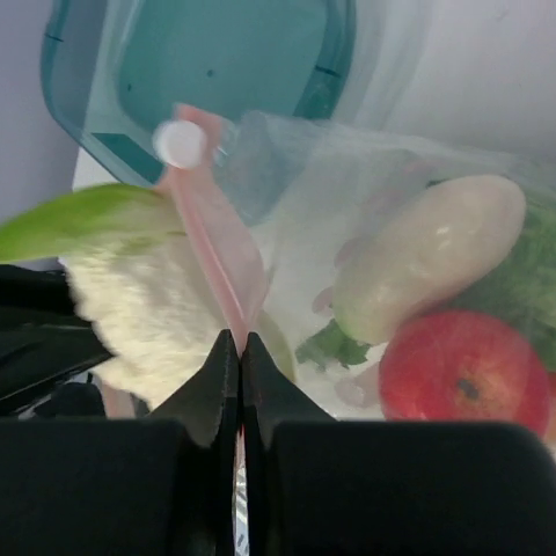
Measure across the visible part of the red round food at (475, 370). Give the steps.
True size: about 8.3 cm
Opposite edges: (382, 360), (548, 379)
Size in the image = sqrt((548 - 382)^2 + (379 - 360)^2) = 167 px
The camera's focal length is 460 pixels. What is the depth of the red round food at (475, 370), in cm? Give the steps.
Distance = focal length * true size / size in the image = 460 * 8.3 / 167 = 22.9 cm
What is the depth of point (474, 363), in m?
0.226
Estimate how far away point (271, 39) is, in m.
0.432
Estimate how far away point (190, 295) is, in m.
0.168
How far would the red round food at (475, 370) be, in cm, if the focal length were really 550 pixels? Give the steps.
Distance = focal length * true size / size in the image = 550 * 8.3 / 167 = 27.3 cm
